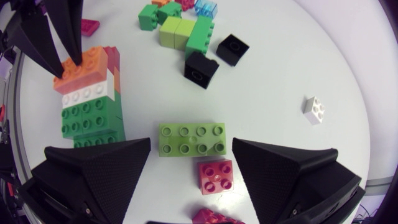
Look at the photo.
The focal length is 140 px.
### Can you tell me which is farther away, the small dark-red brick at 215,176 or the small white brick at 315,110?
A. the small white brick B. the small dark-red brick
A

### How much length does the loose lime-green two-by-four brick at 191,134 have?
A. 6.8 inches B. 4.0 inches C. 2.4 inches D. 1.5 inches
C

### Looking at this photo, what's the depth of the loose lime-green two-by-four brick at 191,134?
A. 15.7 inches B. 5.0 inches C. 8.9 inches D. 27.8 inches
B

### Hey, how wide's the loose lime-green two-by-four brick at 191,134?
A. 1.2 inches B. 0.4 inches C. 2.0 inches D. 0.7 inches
A

